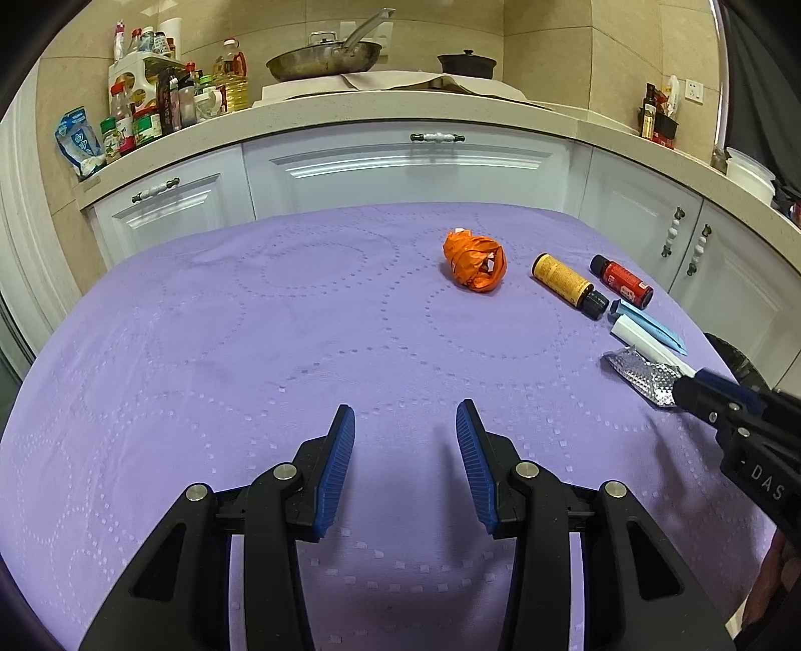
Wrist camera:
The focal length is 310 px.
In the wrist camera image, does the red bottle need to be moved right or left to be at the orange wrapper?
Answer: left
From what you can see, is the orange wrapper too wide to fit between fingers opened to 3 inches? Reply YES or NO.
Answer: NO
